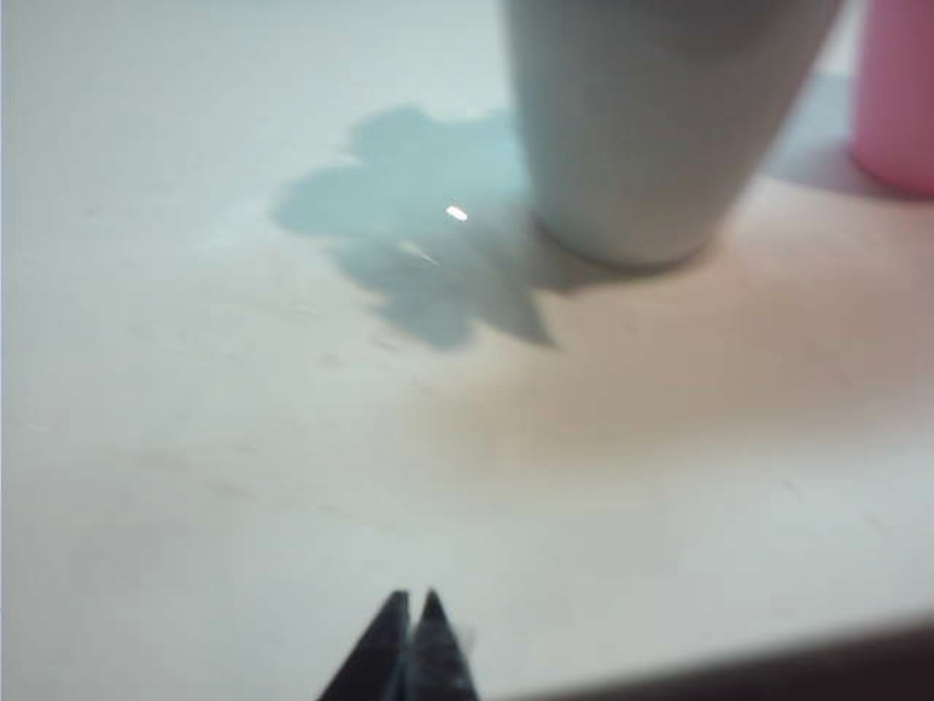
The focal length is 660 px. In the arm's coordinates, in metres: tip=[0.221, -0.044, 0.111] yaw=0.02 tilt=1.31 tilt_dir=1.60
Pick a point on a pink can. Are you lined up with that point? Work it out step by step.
Pink can: at (896, 88)
Spot straight below the gripper: below the picture
Offset right in the picture ~ 0.199 m
Offset up in the picture ~ 0.269 m
Picture right, in the arm's axes = (cos(yaw), sin(yaw)) = (cos(0.02), sin(0.02)) = (1.000, 0.020)
Picture up, in the arm's axes = (-sin(yaw), cos(yaw)) = (-0.020, 1.000)
Move = offset right * picture right + offset up * picture up = 0.199 * (1.000, 0.020) + 0.269 * (-0.020, 1.000) = (0.194, 0.273) m
New position = tip + move = (0.221, -0.044) + (0.194, 0.273) = (0.415, 0.229) m
Distance to move = sqrt(0.194**2 + 0.273**2) = 0.335 m
Lined up (within 0.02 m)? 0.335 >= 0.02, so no
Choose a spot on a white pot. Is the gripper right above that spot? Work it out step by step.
White pot: at (657, 117)
Spot straight below the gripper: below the picture
Offset right in the picture ~ 0.067 m
Offset up in the picture ~ 0.175 m
Picture right, in the arm's axes = (cos(yaw), sin(yaw)) = (cos(0.02), sin(0.02)) = (1.000, 0.020)
Picture up, in the arm's axes = (-sin(yaw), cos(yaw)) = (-0.020, 1.000)
Move = offset right * picture right + offset up * picture up = 0.067 * (1.000, 0.020) + 0.175 * (-0.020, 1.000) = (0.064, 0.176) m
New position = tip + move = (0.221, -0.044) + (0.064, 0.176) = (0.285, 0.132) m
Distance to move = sqrt(0.064**2 + 0.176**2) = 0.187 m
Lined up (within 0.02 m)? 0.187 >= 0.02, so no
